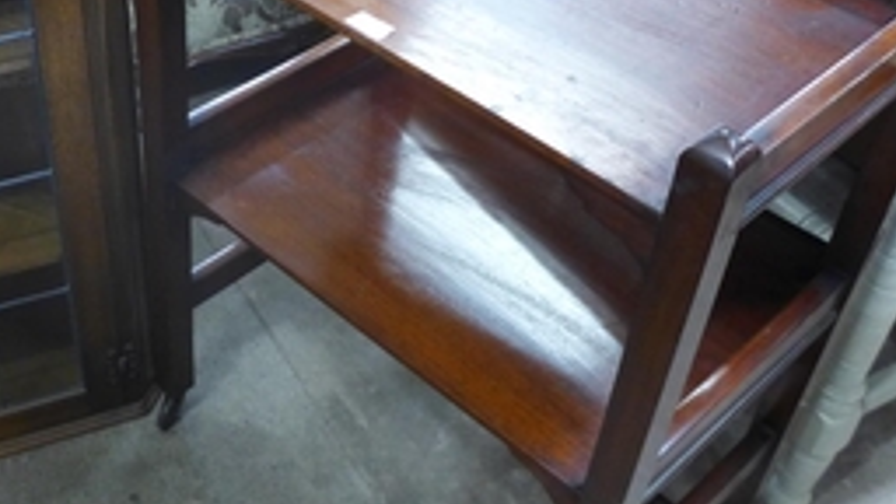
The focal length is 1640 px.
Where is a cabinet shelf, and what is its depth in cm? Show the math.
Position in the image: (481, 257)
Endpoints: (215, 152), (761, 348)
Apparent size = sqrt((761 - 215)**2 + (348 - 152)**2) = 580 px
Real size ~ 61.2 cm
Depth = focal length * real size / apparent size = 1640 * 61.2 / 580 = 173.0 cm
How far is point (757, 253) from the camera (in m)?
1.722
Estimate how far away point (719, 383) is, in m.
1.559
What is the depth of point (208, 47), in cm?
254.8
